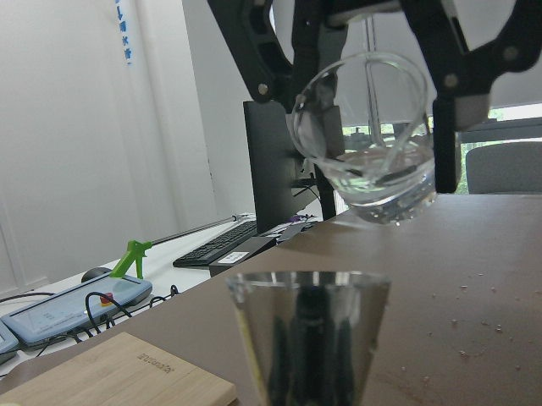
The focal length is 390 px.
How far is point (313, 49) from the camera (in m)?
0.171
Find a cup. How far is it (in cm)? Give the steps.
Pixel: (360, 126)
Opposite edges: (296, 146), (430, 132)
Size in pixels = √((430 - 296)² + (146 - 132)²) = 135 px
Real size ≈ 5.5 cm
Depth = focal length × real size / size in pixels = 390 × 5.5 / 135 = 15.9 cm
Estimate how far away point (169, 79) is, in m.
2.391
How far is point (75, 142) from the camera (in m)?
2.448
